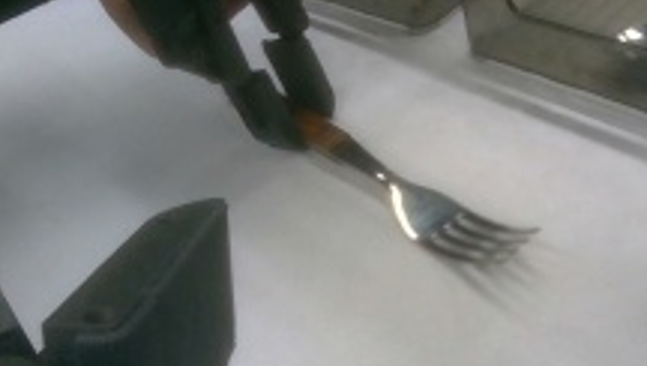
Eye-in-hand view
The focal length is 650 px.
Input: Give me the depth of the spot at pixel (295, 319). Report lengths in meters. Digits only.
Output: 0.235
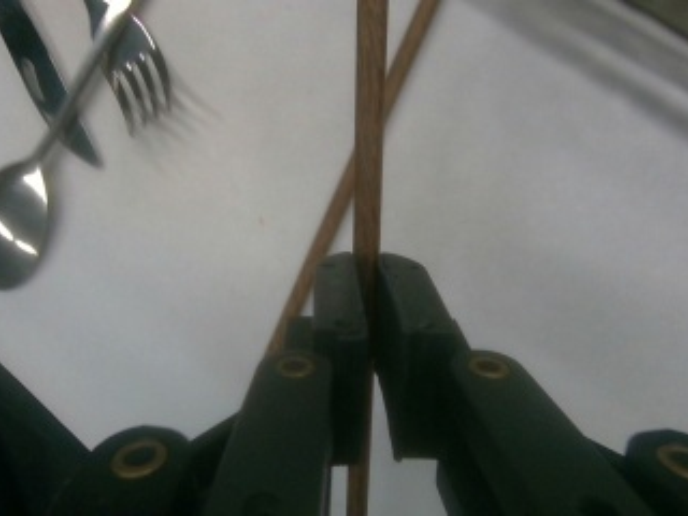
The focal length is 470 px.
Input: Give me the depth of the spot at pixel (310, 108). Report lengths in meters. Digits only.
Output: 0.172
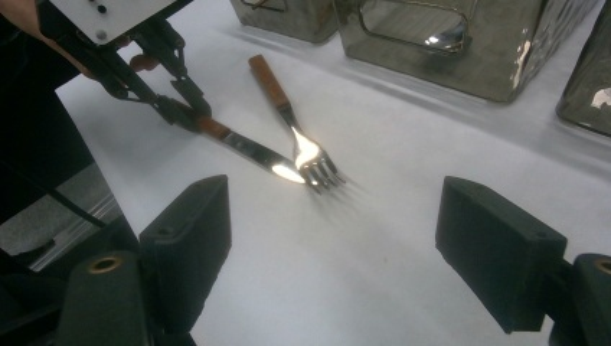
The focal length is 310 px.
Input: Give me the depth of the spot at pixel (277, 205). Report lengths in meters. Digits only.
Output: 0.215
